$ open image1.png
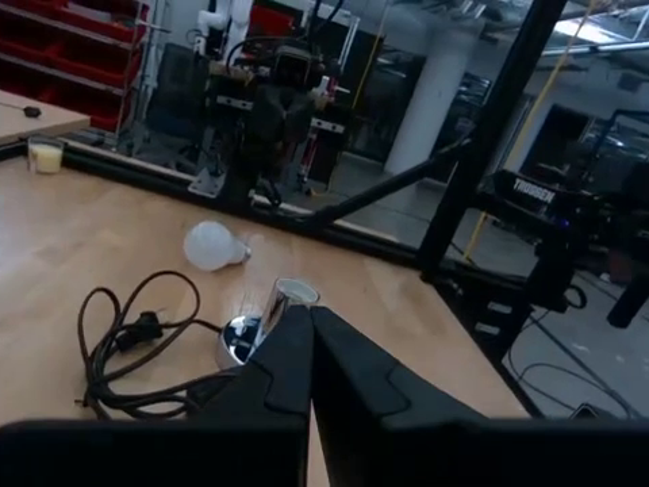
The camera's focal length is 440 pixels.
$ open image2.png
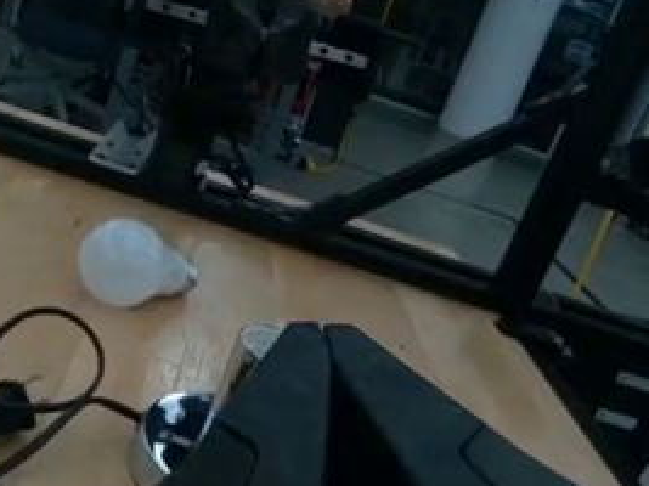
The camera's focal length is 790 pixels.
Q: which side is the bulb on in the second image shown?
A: left
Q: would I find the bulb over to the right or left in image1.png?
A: left
